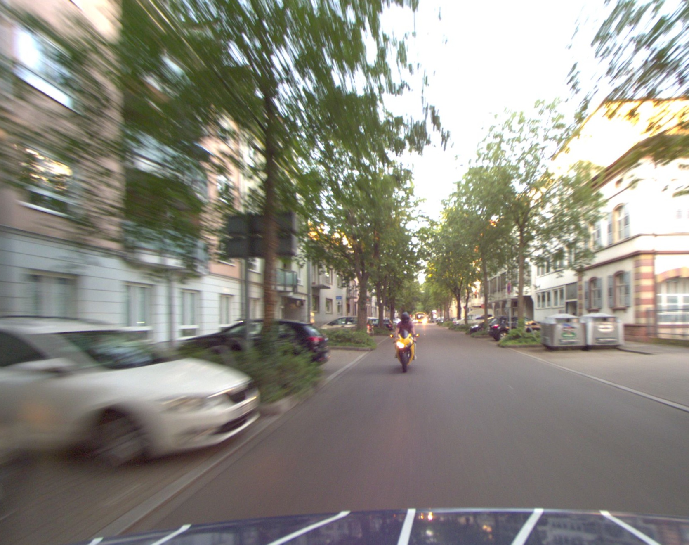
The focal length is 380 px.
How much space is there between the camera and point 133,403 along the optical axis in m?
4.16

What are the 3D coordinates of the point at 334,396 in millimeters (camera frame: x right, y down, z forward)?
(-163, 2708, 8107)

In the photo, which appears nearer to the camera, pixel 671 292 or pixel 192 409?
pixel 192 409

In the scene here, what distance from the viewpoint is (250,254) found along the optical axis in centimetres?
968

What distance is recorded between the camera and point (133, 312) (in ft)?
43.8

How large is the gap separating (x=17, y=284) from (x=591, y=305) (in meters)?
25.4

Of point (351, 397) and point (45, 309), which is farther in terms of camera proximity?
point (45, 309)

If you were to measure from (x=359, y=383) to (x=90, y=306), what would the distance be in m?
7.72

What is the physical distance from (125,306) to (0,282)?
3.84 meters

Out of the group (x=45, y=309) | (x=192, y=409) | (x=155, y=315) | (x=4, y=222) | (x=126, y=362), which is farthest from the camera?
(x=155, y=315)

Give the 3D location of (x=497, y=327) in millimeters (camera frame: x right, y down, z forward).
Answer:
(9599, 3364, 21768)

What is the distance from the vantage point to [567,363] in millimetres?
11601

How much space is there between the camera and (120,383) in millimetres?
4502

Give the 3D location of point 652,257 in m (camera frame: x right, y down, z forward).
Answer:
(14.82, -0.84, 15.94)

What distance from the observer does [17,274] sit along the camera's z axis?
993 cm

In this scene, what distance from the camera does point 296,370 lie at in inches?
308

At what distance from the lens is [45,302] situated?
10.7 m

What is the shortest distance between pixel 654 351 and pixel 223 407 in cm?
1641

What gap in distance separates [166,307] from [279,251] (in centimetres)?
722

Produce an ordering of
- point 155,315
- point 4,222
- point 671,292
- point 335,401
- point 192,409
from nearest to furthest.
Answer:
1. point 192,409
2. point 335,401
3. point 4,222
4. point 155,315
5. point 671,292

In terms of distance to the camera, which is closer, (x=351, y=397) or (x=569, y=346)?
(x=351, y=397)

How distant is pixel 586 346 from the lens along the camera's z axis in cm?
1406

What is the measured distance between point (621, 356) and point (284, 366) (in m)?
12.7
